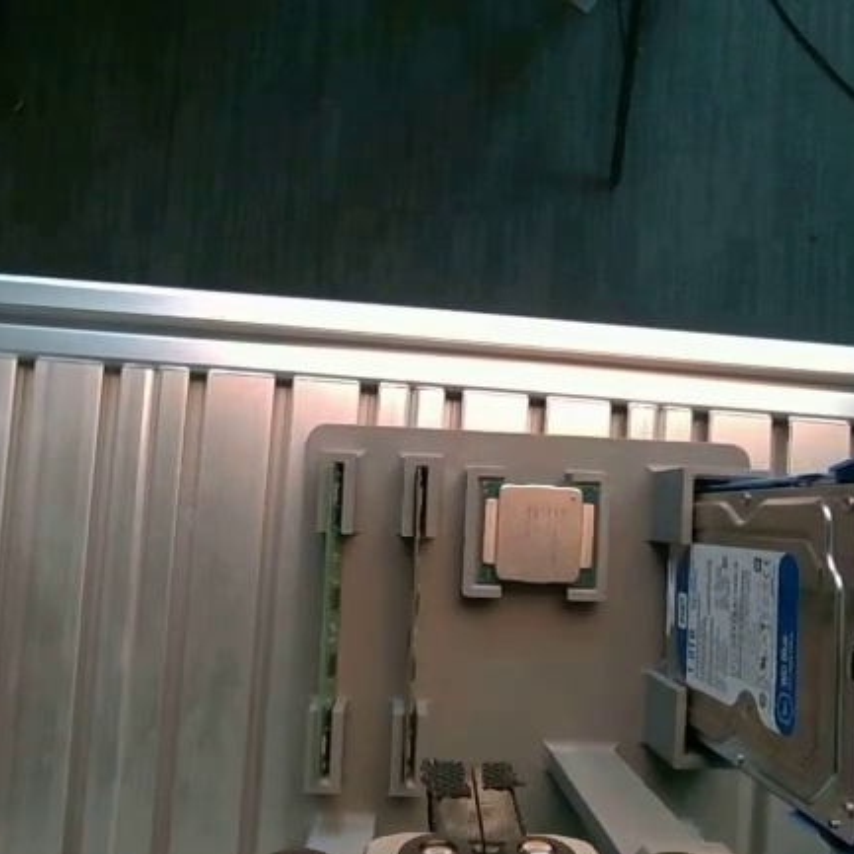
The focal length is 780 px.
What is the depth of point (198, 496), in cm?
36.0
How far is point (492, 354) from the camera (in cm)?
37.2
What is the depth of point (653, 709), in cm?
34.7
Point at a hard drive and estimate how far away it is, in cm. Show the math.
Pixel: (801, 669)
Edges: (795, 808), (802, 484)
Size in pixels = √((802 - 795)² + (808 - 484)²) = 324 px
Physical size ≈ 10.1 cm
Depth = focal length · physical size / size in pixels = 780 · 10.1 / 324 = 24.3 cm
